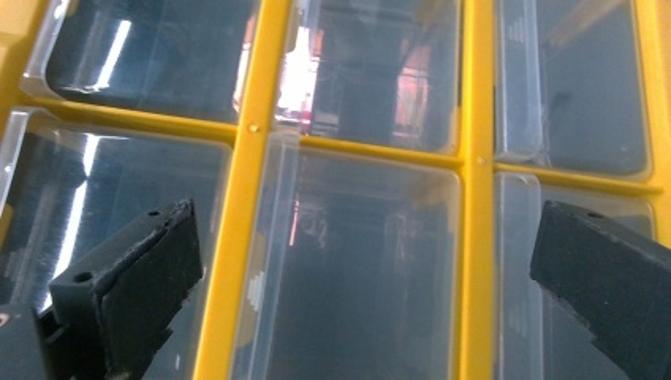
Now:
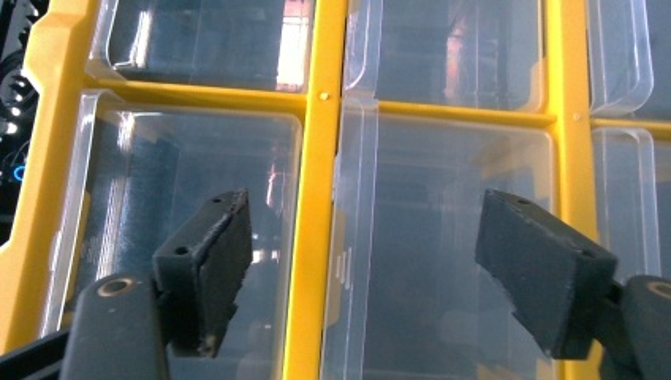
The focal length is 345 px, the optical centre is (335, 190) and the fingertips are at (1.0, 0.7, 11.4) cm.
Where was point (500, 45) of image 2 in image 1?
[434, 89]
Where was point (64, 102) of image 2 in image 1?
out of view
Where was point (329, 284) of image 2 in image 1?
[242, 305]
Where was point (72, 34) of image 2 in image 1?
[8, 52]
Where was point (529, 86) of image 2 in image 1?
[447, 130]
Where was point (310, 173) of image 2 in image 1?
[234, 200]
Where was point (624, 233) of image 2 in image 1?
[515, 266]
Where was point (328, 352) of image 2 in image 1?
[238, 372]
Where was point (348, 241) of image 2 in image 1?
[262, 266]
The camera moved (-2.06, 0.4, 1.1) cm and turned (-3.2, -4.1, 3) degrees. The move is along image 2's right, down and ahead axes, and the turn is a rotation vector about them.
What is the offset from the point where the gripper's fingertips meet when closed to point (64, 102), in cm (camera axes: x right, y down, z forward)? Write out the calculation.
Same point in image 1: out of view, so can't triangulate
Depth by eye ≈ 11.9 cm
Right of the camera ≈ -9.5 cm
Down from the camera ≈ -3.1 cm
Offset = (right, down, depth) - fingertips = (-9.5, -3.1, 11.9) - (1.0, 0.7, 11.4) = (-10.5, -3.8, 0.5) cm
Between the fingers? no
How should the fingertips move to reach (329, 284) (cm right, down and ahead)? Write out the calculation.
Same point in image 1: (242, 305)
Lens distortion: small
With the camera's turn undone = (242, 305) rotated by (3.2, 4.1, -3) degrees = (275, 286)
Parallax in x = 275 - 329 = -54 px
Pixels from centre = 275 - 335 = -60 px
Depth = (focal length * move right - pixels from centre * move ahead) / parallax = (345 * (-2.06) - (-60) * 1.1) / (-54) = (-710.7 - (-66)) / (-54) = -644.7 / (-54) = 11.9 cm
Right of the camera = (x - centre x) * depth / focal length = (329 - 335) * 11.9 / 345 = -0.2 cm
Down from the camera = (y - centre y) * depth / focal length = (284 - 190) * 11.9 / 345 = 3.2 cm
Offset = (right, down, depth) - fingertips = (-0.2, 3.2, 11.9) - (1.0, 0.7, 11.4) = (-1.2, 2.5, 0.5) cm
Between the fingers? no
